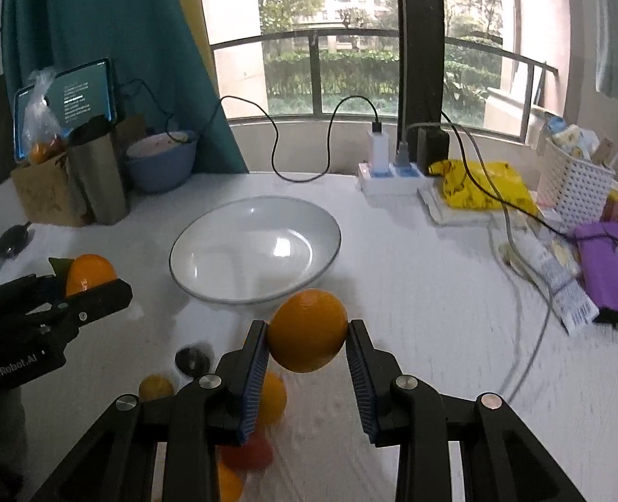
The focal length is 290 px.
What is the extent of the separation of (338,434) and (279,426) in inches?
1.56

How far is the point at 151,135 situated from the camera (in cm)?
53.5

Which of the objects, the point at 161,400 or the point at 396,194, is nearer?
the point at 161,400

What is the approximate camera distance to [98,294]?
0.13 meters

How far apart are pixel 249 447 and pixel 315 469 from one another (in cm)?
4.5

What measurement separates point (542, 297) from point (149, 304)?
40.1 cm

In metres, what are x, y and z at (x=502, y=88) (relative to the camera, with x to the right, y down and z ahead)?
(1.362, -1.139, 1.438)

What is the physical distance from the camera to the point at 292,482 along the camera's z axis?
134 mm

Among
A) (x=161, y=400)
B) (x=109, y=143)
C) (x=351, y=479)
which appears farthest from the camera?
(x=109, y=143)

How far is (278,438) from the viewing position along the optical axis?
159 millimetres

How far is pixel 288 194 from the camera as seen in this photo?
42.7 cm

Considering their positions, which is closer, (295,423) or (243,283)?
(295,423)

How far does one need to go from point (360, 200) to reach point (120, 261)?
0.34m

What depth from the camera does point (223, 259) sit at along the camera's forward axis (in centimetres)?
30.4

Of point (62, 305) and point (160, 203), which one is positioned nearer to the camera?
point (62, 305)

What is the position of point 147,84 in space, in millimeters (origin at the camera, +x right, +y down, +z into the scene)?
(-349, -362, 472)

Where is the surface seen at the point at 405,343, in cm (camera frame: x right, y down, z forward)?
(7.7, 7.3, 21.1)

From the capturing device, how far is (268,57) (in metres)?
1.62

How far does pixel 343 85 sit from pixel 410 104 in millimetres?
1503

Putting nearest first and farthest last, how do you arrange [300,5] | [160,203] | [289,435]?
1. [289,435]
2. [160,203]
3. [300,5]

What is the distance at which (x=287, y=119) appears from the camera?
5.945 ft

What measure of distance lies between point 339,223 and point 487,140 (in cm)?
184.4

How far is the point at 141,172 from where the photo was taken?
0.41 m
